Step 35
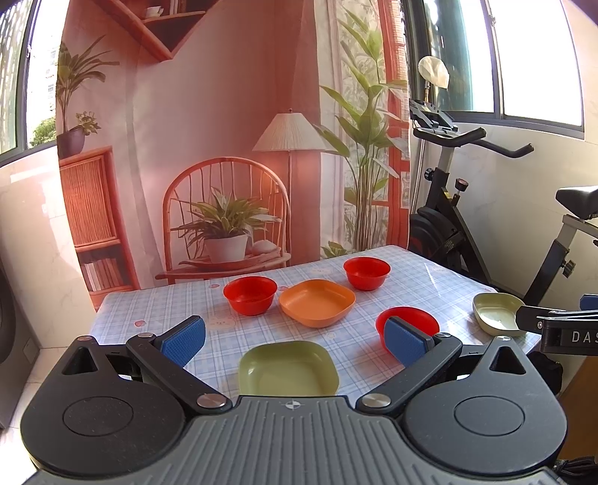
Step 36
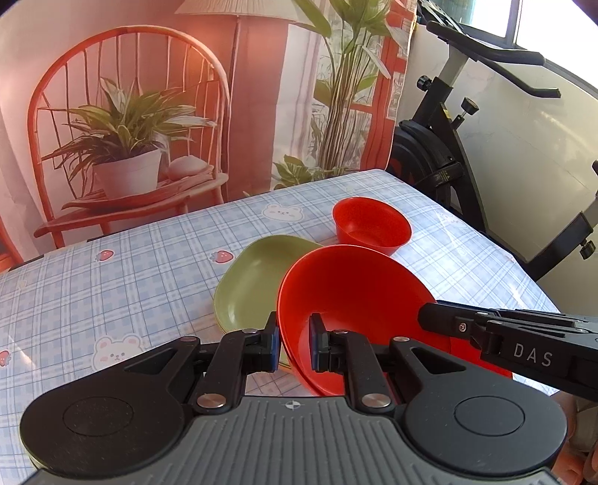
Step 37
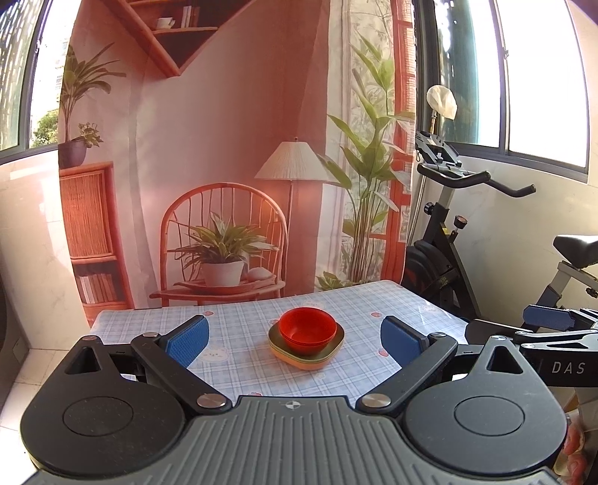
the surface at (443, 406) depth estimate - 5 centimeters
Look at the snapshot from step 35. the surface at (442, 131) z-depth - 83 centimeters
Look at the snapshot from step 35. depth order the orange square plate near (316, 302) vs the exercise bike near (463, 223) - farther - the exercise bike
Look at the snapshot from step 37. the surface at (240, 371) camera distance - 48 centimeters
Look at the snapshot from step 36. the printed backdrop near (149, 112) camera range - 39 centimeters
